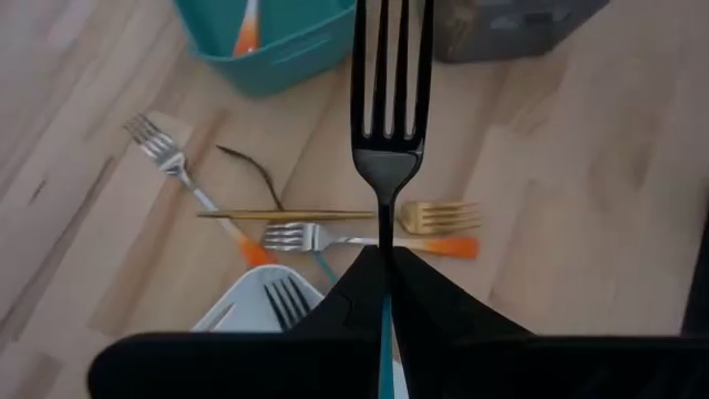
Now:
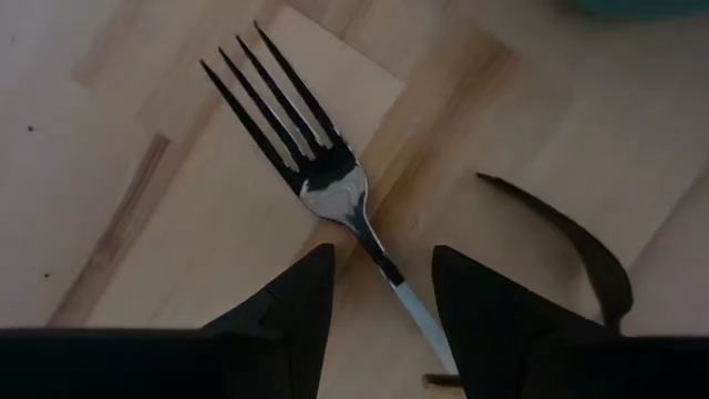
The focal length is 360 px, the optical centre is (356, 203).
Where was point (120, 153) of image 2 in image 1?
[93, 162]
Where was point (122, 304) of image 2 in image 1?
[90, 217]
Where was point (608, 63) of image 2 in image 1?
[267, 109]
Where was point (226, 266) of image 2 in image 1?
[131, 197]
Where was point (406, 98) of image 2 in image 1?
[195, 130]
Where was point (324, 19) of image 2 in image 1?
[165, 110]
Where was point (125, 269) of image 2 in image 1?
[92, 203]
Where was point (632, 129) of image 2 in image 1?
[280, 128]
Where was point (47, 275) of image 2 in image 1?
[62, 209]
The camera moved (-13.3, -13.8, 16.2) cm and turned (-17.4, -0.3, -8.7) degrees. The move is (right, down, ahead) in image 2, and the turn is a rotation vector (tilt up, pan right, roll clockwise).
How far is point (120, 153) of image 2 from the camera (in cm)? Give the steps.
Match in image 1: (93, 162)
Lens distortion: small
Without the rotation = (93, 162) rotated by (17.4, 0.3, 8.7) degrees = (87, -1)
Shift in y = -1 - 153 = -154 px
Pixels from centre = -1 - 203 = -204 px
Depth = (focal length * move down - pixels from centre * move ahead) / shift = (360 * (-13.8) - (-204) * 16.2) / (-154) = (-4968 - (-3304.8)) / (-154) = -1663.2 / (-154) = 10.8 cm
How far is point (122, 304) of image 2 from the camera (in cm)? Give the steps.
Match in image 1: (90, 217)
Lens distortion: small
Without the rotation = (90, 217) rotated by (17.4, 0.3, 8.7) degrees = (88, 63)
Shift in y = 63 - 304 = -241 px
Pixels from centre = 63 - 203 = -140 px
Depth = (focal length * move down - pixels from centre * move ahead) / shift = (360 * (-13.8) - (-140) * 16.2) / (-241) = (-4968 - (-2268)) / (-241) = -2700 / (-241) = 11.2 cm
